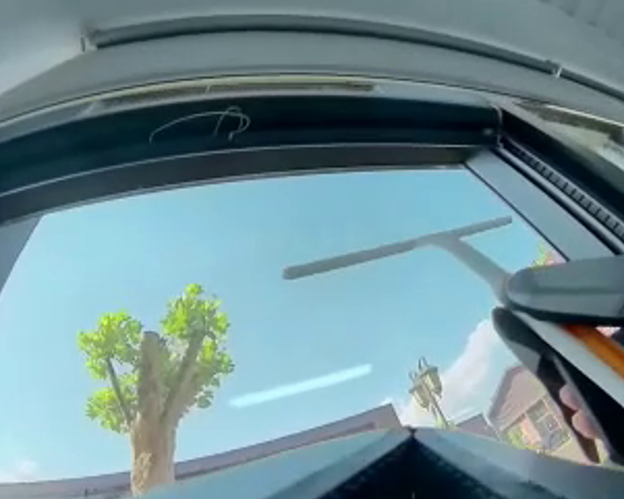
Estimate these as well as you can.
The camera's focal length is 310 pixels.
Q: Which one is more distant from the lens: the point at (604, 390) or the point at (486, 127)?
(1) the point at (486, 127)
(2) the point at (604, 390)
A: 1
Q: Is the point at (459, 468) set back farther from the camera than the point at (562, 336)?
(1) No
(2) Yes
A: 1
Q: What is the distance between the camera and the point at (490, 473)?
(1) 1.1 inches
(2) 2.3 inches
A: 2
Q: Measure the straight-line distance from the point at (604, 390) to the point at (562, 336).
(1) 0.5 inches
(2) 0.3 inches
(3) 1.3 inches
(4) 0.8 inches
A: 3
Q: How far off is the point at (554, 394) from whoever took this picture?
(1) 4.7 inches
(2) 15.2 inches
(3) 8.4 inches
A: 1
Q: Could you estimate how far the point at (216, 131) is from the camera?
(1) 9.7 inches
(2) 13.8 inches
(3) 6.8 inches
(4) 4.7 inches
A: 2
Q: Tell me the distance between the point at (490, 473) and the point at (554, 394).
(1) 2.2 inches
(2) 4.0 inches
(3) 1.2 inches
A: 2
